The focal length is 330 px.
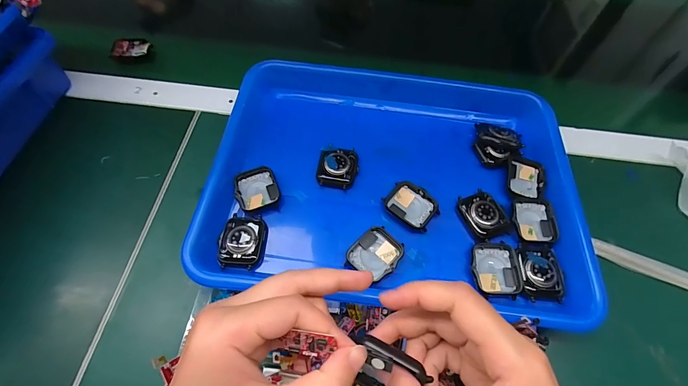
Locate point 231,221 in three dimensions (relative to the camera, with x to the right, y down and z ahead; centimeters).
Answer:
(-9.8, 2.5, 28.3)

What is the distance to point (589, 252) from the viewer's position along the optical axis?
0.266 meters

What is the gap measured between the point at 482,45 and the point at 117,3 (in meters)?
1.751

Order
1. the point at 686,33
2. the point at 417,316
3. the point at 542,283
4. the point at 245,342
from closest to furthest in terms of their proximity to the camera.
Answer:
the point at 245,342
the point at 417,316
the point at 542,283
the point at 686,33

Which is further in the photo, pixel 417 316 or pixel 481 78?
pixel 481 78

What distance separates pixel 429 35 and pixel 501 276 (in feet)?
5.864

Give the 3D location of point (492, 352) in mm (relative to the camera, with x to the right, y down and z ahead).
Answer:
(69, 75, 152)

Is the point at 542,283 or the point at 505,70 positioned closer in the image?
the point at 542,283

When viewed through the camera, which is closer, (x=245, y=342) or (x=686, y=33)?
(x=245, y=342)

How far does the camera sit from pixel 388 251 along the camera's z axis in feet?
0.909

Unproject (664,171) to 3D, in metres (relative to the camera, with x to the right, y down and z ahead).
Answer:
(0.332, -0.023, 0.338)

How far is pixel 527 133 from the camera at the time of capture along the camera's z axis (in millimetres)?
352

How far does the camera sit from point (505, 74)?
5.883 feet

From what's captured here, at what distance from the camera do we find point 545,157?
0.329m

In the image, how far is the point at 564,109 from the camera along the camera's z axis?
166.6 cm

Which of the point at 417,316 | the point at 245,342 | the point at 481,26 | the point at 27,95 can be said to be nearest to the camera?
the point at 245,342

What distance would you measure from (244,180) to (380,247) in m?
0.139

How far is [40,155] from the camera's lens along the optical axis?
14.08 inches

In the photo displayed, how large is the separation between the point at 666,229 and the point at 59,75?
26.42 inches

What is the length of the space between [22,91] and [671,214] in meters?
0.653

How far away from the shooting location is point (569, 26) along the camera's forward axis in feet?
4.910

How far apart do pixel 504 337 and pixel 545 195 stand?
0.206 metres

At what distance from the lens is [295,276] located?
0.186m
